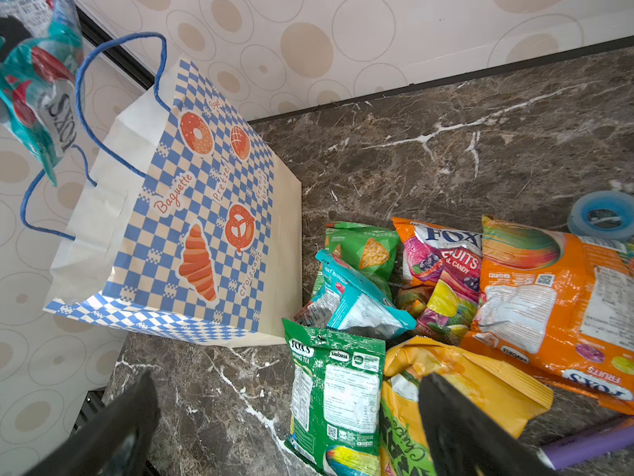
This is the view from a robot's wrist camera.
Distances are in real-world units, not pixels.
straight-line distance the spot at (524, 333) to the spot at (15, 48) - 0.483 m
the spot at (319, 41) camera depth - 0.488 m
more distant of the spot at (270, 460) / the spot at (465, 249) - The spot at (270, 460)
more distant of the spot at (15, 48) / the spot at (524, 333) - The spot at (524, 333)
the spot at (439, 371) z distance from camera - 0.275 m
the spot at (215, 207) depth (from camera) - 0.286 m
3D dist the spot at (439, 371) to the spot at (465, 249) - 0.118 m
